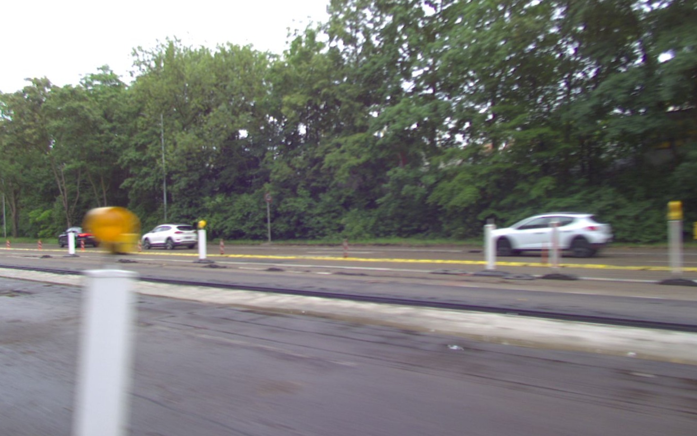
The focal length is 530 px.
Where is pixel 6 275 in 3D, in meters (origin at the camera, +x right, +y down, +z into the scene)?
(-12.45, 2.04, 18.00)

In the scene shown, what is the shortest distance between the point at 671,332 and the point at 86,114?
43.2 metres

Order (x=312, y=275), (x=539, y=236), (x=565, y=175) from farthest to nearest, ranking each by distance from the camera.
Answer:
(x=565, y=175)
(x=539, y=236)
(x=312, y=275)

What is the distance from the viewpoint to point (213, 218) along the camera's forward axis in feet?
118

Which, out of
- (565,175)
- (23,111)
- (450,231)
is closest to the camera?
(565,175)

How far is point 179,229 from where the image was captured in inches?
1276

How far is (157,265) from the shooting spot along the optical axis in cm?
1896

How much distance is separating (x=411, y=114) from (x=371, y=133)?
3.49 meters

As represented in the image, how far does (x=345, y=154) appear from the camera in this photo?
97.5ft

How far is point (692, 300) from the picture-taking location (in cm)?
873

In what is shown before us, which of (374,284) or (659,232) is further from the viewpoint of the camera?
(659,232)

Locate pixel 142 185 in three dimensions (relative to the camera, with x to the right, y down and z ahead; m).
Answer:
(-16.52, -2.51, 40.88)

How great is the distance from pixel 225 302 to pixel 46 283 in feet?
25.5

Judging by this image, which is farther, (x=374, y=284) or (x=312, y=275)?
(x=312, y=275)

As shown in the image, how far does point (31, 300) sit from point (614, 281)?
12.5 m

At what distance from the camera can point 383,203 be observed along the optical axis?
1133 inches

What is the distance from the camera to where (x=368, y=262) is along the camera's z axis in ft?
60.1

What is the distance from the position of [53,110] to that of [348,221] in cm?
3104

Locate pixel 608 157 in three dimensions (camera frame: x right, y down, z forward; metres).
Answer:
(12.90, -2.95, 28.02)

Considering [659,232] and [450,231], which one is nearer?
[659,232]

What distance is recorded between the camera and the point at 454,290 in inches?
410

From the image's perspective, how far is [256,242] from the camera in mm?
33038

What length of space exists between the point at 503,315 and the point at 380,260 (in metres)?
10.4
